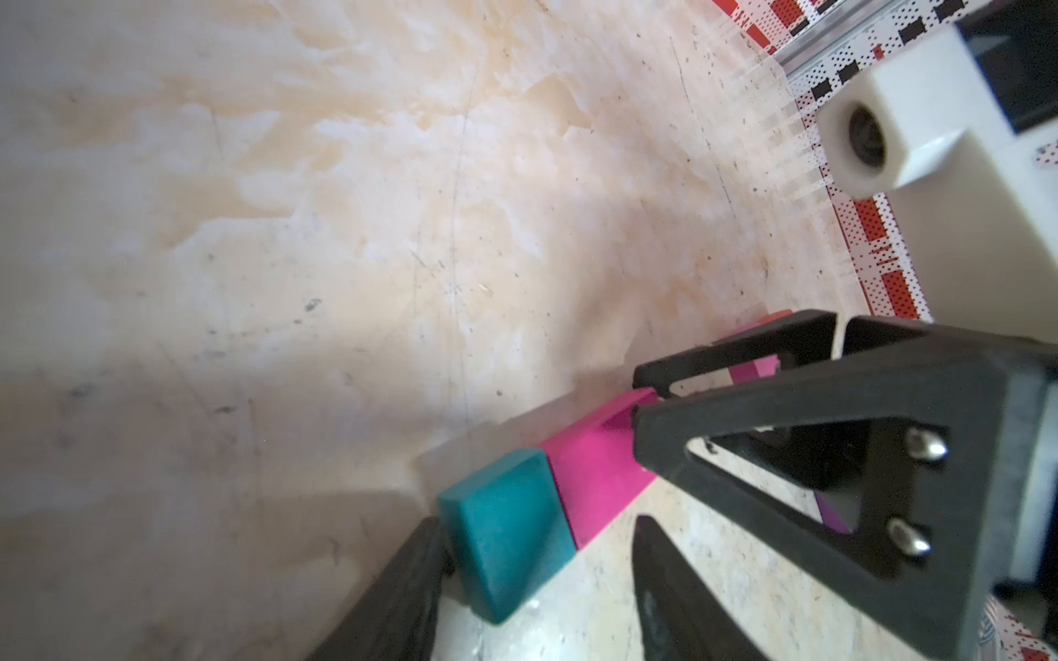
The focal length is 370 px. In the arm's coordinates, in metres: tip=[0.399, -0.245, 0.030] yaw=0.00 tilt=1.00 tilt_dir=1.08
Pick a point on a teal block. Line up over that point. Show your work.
Teal block: pixel (503, 532)
Going straight down, the gripper lands at: (525, 535)
Offset right in the image ≈ -0.006 m
Offset up in the image ≈ 0.001 m
Image right, in the arm's axes = (cos(yaw), sin(yaw)) = (cos(0.00), sin(0.00)) = (1.000, 0.000)
Image up, in the arm's axes = (-sin(yaw), cos(yaw)) = (0.000, 1.000)
Move = offset right · image right + offset up · image up = -0.006 · (1.000, 0.000) + 0.001 · (0.000, 1.000) = (-0.006, 0.001) m
Target = tip + move = (0.399, -0.245) + (-0.006, 0.001) = (0.393, -0.244) m
Length of the move = √((-0.006)² + 0.001²) = 0.006 m
Lined up before moving (within 0.02 m)? 0.006 < 0.02, so yes
